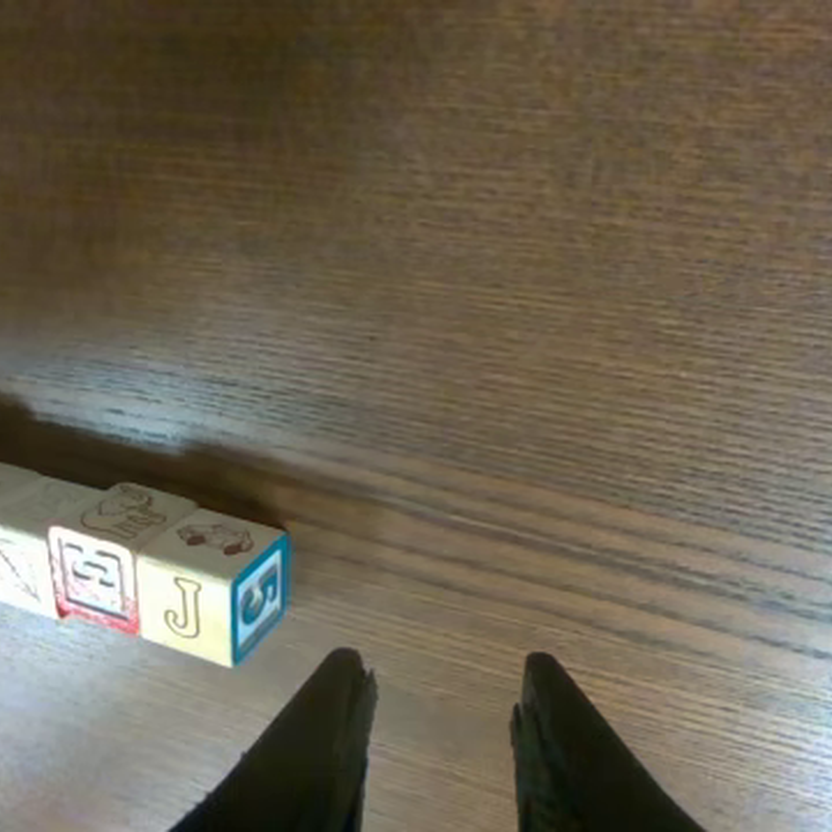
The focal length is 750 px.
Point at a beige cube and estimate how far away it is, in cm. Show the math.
Position in the image: (216, 562)
Opposite edges: (138, 568), (286, 606)
Size in the image = sqrt((286 - 138)^2 + (606 - 568)^2) = 153 px
True size: about 4.4 cm
Depth = focal length * true size / size in the image = 750 * 4.4 / 153 = 21.6 cm
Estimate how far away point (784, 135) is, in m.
0.147
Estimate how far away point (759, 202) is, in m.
0.153
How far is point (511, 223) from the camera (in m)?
0.171
